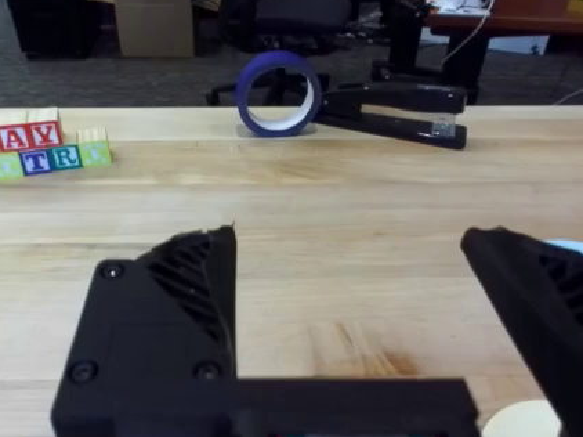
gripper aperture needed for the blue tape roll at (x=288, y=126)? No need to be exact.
10 cm
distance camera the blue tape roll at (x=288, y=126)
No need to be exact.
59 cm
